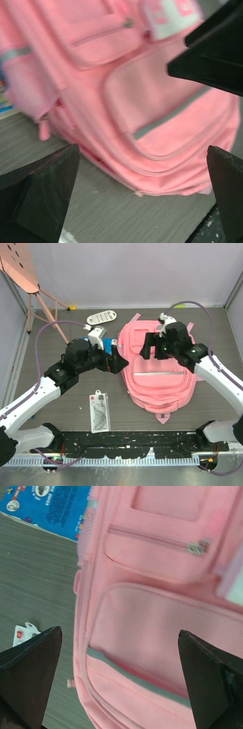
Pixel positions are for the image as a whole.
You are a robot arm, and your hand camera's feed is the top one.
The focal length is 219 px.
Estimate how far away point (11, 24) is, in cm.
26.3
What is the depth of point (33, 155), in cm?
31.5
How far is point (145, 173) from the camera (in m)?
0.304
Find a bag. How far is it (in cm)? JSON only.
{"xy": [134, 101], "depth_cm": 29.5}
